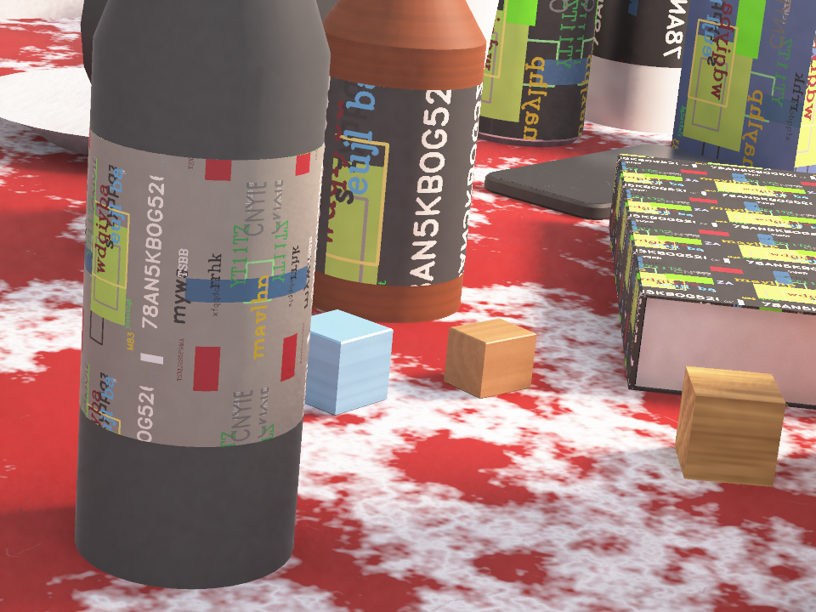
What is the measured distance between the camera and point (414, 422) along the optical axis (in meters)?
0.61

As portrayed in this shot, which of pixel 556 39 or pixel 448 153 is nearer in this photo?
pixel 448 153

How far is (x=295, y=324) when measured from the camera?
47.5 centimetres

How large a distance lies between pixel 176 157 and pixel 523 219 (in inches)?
17.73

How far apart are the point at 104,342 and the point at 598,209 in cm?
45.8

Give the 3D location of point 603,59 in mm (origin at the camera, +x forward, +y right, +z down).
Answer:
(1112, 118, -149)

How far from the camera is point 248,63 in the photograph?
0.44 meters

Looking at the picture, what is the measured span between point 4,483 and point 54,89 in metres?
0.52

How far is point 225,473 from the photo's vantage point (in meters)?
0.47

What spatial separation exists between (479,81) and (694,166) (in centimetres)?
19.1

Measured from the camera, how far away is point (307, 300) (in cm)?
47.9

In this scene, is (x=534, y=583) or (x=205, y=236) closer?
(x=205, y=236)

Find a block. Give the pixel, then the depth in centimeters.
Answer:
[729,426], 57.8 centimeters

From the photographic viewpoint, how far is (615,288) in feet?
2.57

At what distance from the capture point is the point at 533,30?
1.02m

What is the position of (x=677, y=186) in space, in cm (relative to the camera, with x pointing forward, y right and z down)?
(81.8, 12.0, -5.3)

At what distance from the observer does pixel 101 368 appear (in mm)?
471

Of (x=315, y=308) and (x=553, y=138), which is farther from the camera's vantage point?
(x=553, y=138)
